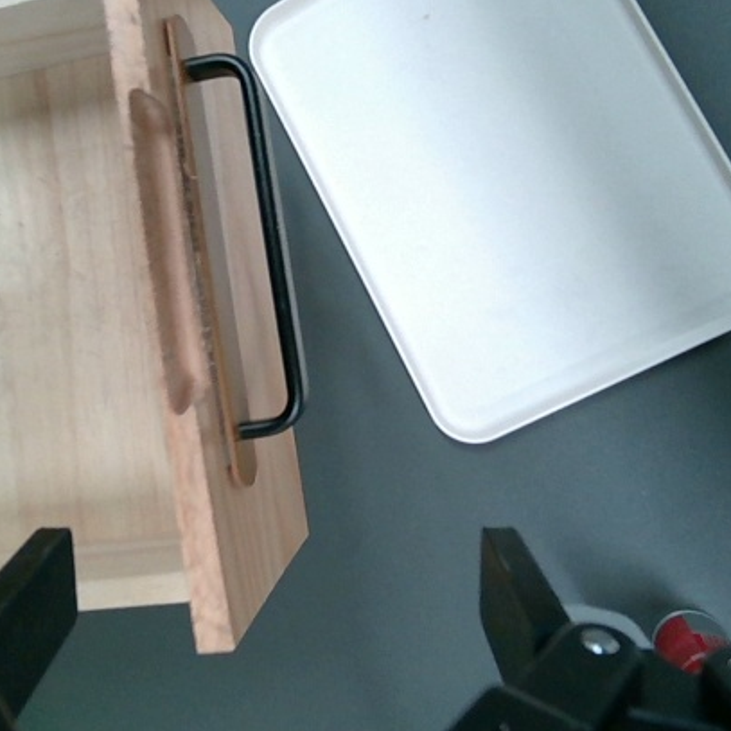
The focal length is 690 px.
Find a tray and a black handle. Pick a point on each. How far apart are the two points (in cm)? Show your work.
Tray: pixel (550, 225), depth ≈ 52.2 cm
Black handle: pixel (211, 67), depth ≈ 30.0 cm
Gap in the image plane ≈ 22.8 cm
Depth gap = 52.2 − 30.0 = 22.2 cm
Distance = √(gap in the image plane² + depth gap²) = √(22.8² + 22.2²) = 31.8 cm
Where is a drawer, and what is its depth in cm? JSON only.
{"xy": [11, 324], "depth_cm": 38.8}
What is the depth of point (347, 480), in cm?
55.6
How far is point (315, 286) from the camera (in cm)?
56.2
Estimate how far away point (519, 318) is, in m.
0.53
